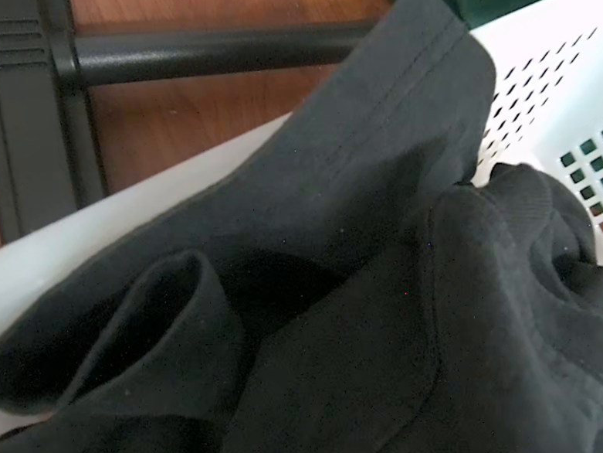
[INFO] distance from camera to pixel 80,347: 13.7 cm
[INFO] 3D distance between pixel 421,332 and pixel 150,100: 18.1 cm
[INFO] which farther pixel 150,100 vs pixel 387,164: pixel 150,100
